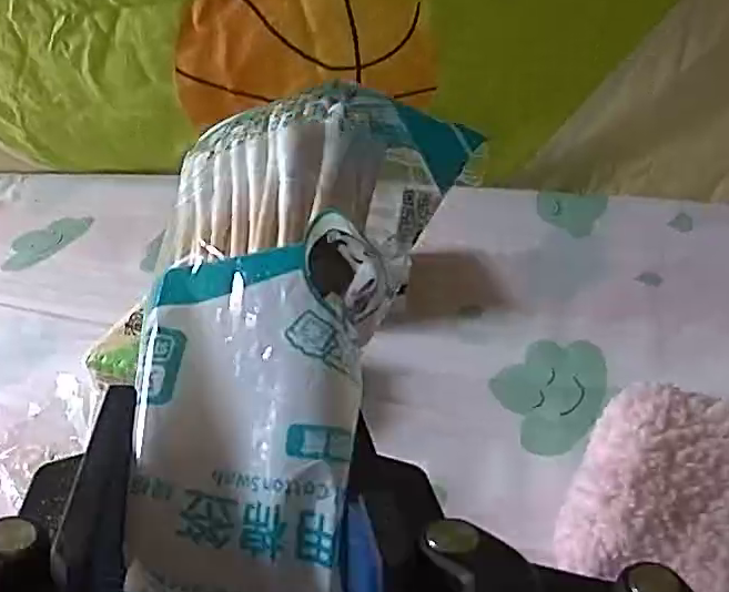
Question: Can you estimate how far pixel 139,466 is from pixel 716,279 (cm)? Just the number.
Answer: 28.6

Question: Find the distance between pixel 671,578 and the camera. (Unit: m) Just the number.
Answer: 0.076

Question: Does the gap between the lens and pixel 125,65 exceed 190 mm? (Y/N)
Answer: Y.

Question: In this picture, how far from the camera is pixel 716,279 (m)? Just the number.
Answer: 0.297

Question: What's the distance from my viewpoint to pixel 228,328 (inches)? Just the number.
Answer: 4.1

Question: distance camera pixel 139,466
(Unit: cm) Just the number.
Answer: 10.0

